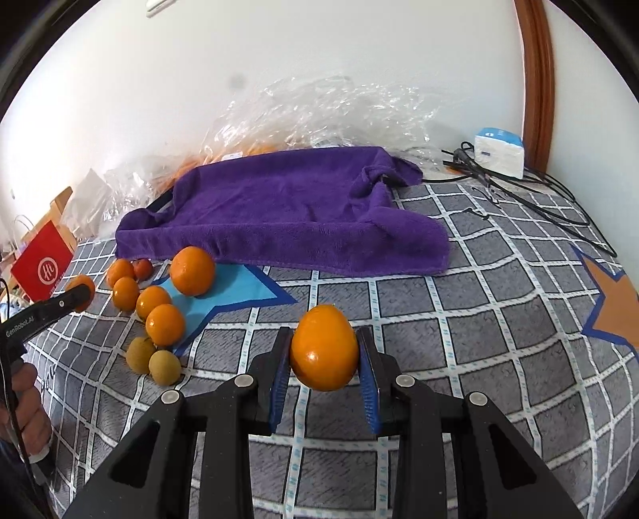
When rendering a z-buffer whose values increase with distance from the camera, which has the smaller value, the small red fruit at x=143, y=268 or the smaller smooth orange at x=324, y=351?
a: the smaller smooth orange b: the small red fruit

a

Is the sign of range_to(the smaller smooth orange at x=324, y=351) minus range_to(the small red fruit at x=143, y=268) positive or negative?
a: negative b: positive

a

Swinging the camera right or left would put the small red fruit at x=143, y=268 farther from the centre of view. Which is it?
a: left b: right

b

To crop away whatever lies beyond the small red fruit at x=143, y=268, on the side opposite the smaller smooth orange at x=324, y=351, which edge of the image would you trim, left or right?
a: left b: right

a

